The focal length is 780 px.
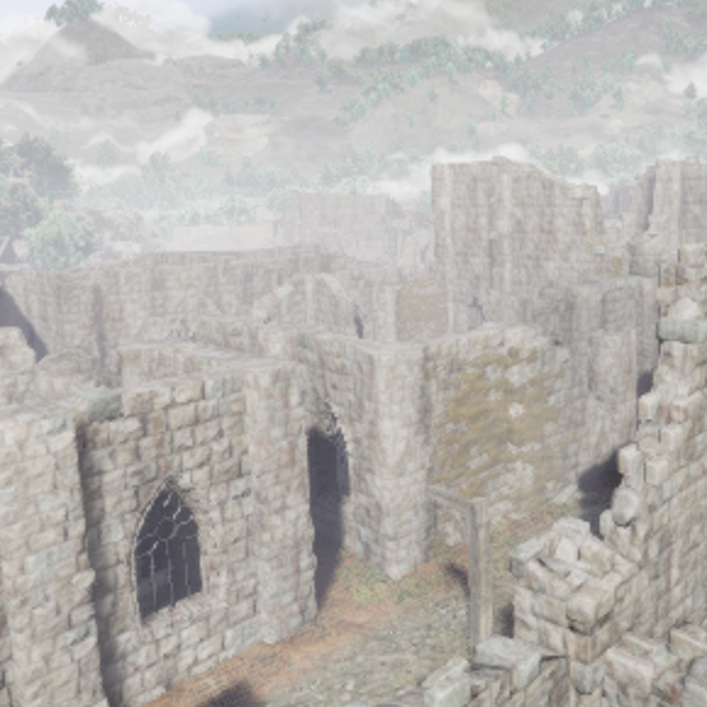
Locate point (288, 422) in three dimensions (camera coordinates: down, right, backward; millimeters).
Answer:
(1541, -1296, -18373)

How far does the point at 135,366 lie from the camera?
21.5 meters

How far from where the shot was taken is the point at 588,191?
38.6 m

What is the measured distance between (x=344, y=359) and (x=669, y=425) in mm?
11195

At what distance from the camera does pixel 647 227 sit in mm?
45653

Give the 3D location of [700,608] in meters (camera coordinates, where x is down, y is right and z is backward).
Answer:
(4.72, 6.43, -13.66)

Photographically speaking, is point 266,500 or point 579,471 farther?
point 579,471

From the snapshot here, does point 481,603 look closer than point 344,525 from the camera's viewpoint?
Yes

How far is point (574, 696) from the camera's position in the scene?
36.2 feet

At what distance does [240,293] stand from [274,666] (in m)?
28.1

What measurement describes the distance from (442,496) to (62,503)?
6.86 m

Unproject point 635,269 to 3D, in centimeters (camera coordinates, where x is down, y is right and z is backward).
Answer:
(-410, 1374, -3596)

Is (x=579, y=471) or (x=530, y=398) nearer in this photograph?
(x=530, y=398)

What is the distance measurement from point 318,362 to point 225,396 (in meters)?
5.84

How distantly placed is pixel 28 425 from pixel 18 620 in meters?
3.42

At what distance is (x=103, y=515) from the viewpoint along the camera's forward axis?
1629cm

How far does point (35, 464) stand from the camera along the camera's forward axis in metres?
15.0

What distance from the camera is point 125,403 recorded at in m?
16.3

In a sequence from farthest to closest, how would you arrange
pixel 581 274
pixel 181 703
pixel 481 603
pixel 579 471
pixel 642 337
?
pixel 581 274 → pixel 642 337 → pixel 579 471 → pixel 181 703 → pixel 481 603

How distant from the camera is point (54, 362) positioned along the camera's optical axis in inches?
1015

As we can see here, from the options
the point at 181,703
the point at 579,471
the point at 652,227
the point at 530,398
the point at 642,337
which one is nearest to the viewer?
the point at 181,703

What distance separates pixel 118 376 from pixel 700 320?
16.1 meters

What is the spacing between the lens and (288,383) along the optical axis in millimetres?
18237
